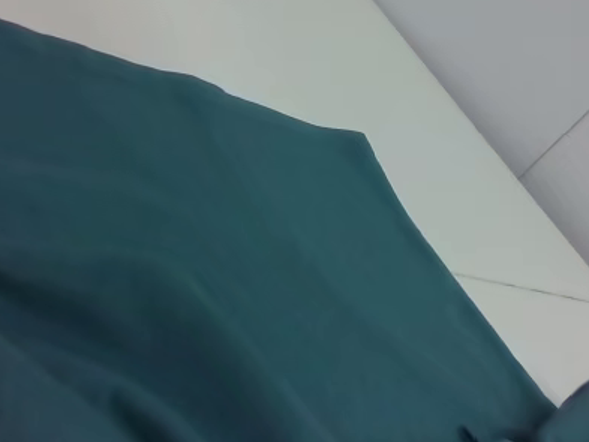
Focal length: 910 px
**Question:** From this vantage point, how far off is the surface at (126, 161) in metres? No need to be exact.
**Answer:** 0.48 m.

**Question:** Depth check: is the surface at (249, 30) in front of the surface at (117, 351) from the camera's point of view? Reply YES or NO.
**Answer:** NO.

**Question:** In this picture, how far from the camera is the surface at (489, 348) in metres? No need to be exact.
**Answer:** 0.60 m.

**Question:** Does the surface at (402, 351) appear closer to the camera than the surface at (132, 218) in this picture? Reply YES or NO.
**Answer:** NO.

**Question:** How far off is the surface at (6, 68) from whoever took this picture in metres? No need to be exact.
**Answer:** 0.46 m.

